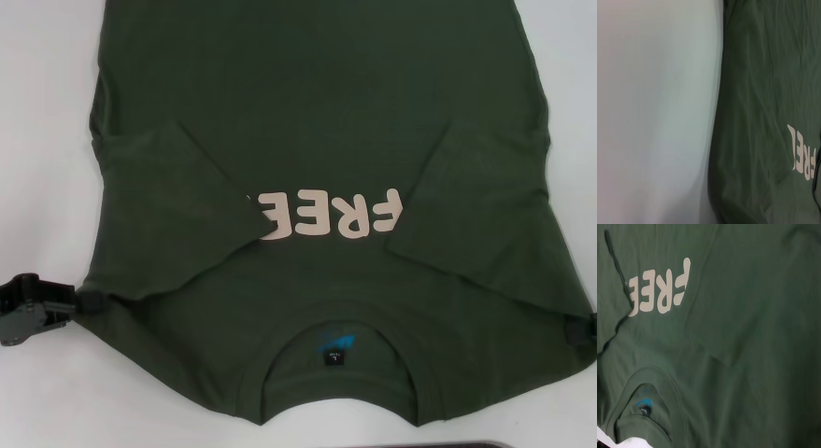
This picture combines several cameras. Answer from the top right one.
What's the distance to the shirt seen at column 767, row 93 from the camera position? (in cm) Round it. 28 cm
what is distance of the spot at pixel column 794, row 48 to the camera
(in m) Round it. 0.38 m
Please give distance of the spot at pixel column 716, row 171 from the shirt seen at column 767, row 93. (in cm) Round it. 12 cm
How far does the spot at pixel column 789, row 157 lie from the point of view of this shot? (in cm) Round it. 31 cm
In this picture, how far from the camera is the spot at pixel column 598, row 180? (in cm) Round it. 12 cm
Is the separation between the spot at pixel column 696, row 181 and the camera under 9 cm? No
